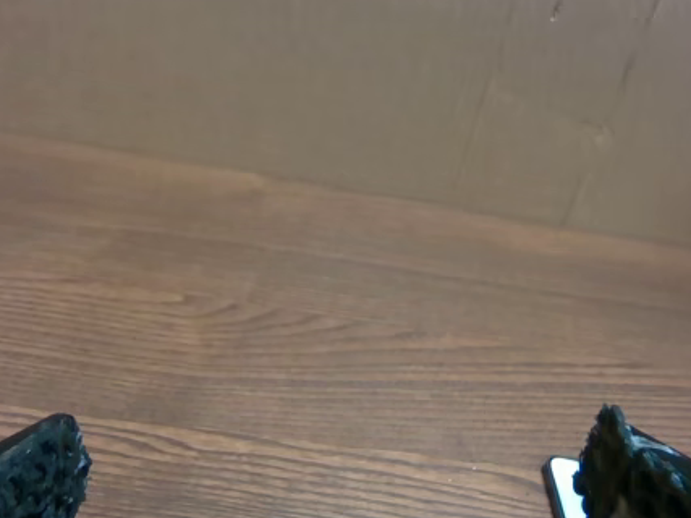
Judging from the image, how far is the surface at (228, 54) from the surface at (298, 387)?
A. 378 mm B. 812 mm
A

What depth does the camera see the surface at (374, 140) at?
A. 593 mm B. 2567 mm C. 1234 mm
A

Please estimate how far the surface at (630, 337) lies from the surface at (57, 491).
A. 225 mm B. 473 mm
B

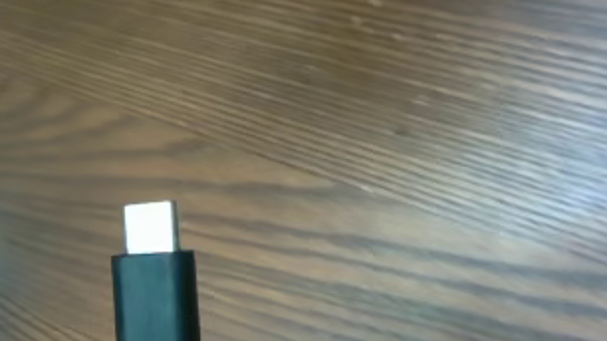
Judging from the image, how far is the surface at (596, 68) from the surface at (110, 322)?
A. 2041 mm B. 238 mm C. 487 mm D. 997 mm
B

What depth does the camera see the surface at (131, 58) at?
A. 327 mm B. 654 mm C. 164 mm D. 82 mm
A

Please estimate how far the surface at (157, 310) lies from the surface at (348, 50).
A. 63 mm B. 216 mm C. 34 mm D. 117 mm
B

